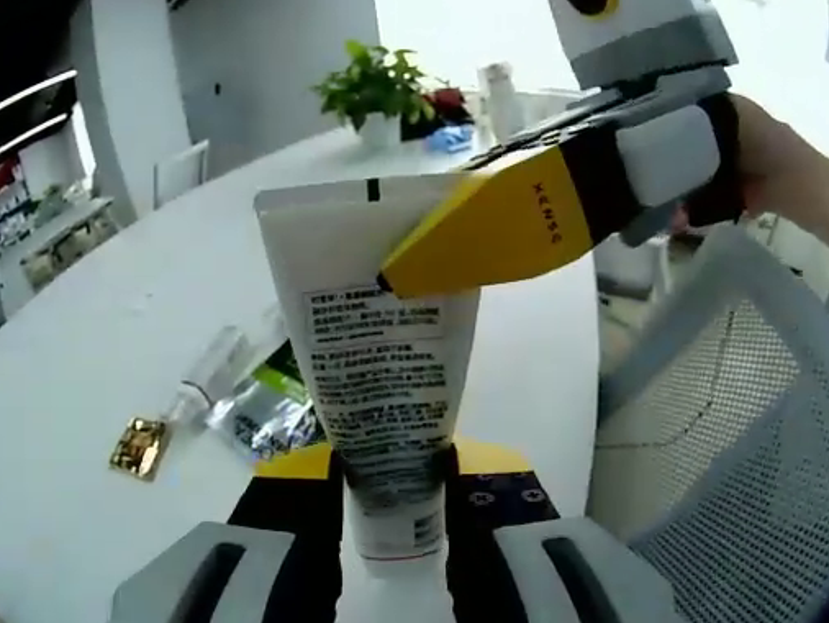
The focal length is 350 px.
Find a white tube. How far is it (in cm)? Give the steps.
Position in the image: (382, 358)
Opposite edges: (304, 379), (469, 353)
Size in pixels = √((469 − 304)² + (379 − 353)²) = 167 px
Real size ≈ 4.3 cm
Depth = focal length × real size ÷ size in pixels = 350 × 4.3 ÷ 167 = 9.0 cm
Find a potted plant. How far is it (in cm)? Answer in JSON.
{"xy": [374, 89], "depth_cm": 88.5}
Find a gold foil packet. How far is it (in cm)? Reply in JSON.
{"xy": [141, 445], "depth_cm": 24.0}
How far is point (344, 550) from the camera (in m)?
0.170
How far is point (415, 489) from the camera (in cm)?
9.8
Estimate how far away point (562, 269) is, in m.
0.380
